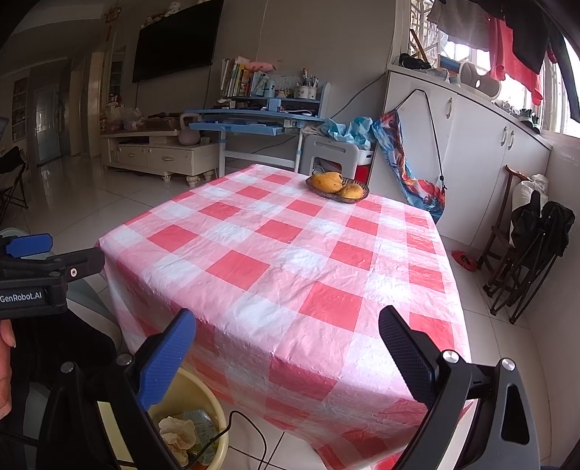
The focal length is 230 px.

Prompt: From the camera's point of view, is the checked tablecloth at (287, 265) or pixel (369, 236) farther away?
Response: pixel (369, 236)

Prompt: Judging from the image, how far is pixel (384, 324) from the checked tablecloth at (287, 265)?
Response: 18.1cm

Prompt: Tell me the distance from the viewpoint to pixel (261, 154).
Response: 164.5cm

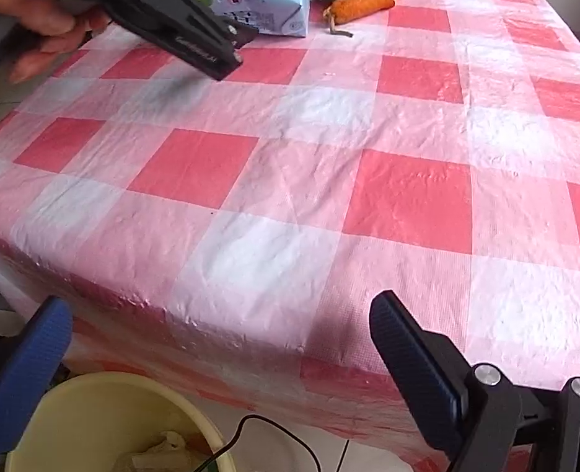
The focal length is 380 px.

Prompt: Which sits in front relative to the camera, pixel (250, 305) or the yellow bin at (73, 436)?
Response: pixel (250, 305)

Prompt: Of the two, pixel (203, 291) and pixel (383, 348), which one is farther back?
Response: pixel (203, 291)

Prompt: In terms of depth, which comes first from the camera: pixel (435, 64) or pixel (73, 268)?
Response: pixel (73, 268)

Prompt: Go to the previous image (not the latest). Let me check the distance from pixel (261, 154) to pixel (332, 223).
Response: 141.1cm

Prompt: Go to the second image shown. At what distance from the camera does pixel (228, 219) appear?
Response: 16.7cm

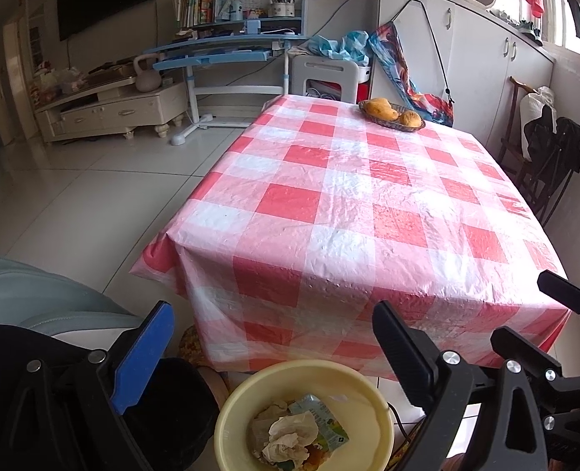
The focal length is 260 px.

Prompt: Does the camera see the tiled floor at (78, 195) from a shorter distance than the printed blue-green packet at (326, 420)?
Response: no

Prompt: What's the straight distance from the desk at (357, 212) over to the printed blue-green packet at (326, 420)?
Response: 36.4cm

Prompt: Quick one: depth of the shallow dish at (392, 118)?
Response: 44.4cm

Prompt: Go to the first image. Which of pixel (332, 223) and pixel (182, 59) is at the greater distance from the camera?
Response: pixel (182, 59)

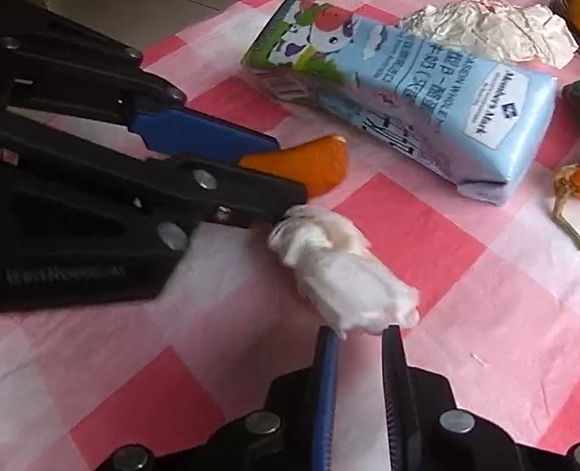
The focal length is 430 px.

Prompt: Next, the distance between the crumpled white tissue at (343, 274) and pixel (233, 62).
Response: 17.2cm

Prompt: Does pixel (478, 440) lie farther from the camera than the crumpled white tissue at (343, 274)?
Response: no

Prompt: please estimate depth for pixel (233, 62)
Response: 23.9cm

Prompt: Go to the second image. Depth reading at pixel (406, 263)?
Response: 14.4cm

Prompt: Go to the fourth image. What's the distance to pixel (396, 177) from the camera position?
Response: 17.3cm

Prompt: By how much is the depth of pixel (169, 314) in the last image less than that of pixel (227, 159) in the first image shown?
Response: 161.0cm

